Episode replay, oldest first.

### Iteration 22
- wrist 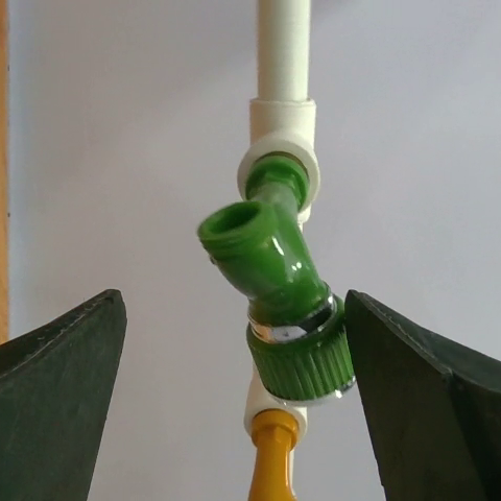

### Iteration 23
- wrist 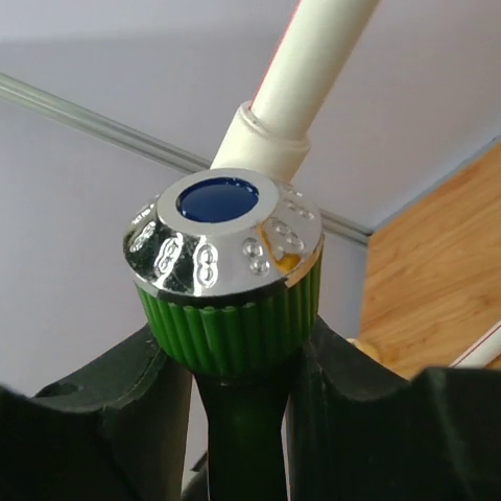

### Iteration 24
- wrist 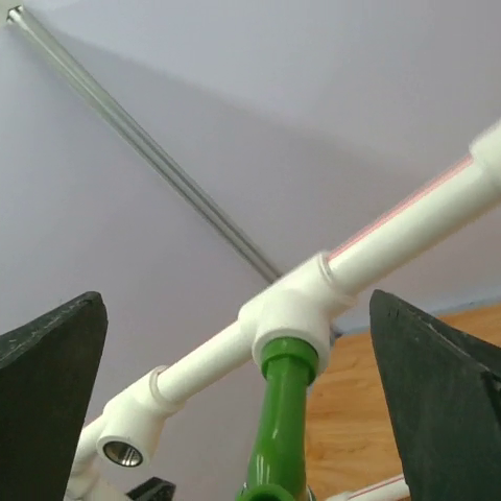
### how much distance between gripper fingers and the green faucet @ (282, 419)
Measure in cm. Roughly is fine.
Measured at the fingertips, my distance to the green faucet @ (282, 419) is 6 centimeters.

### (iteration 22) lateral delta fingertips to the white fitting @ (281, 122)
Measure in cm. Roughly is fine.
Taken left-right from the claw, the white fitting @ (281, 122) is located 3 centimeters right.

